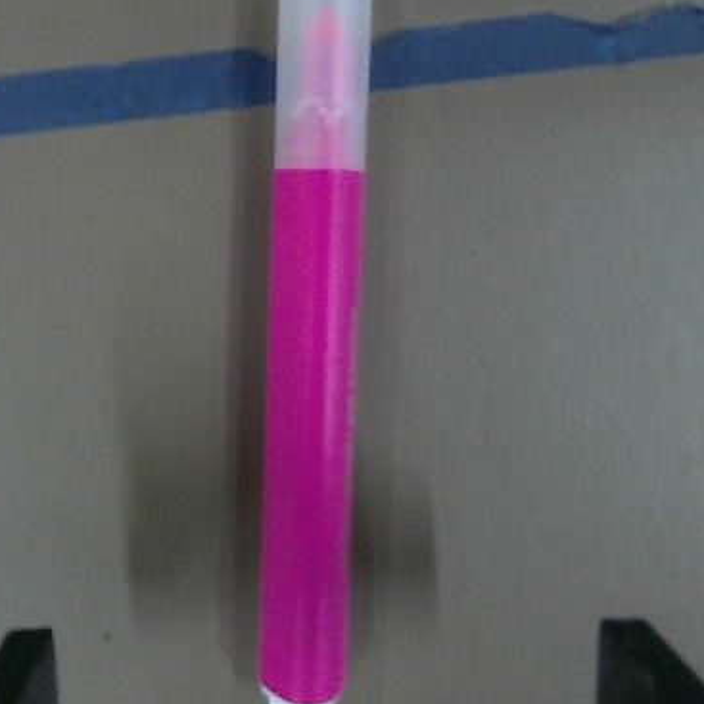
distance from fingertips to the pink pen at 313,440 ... 3.9 cm.
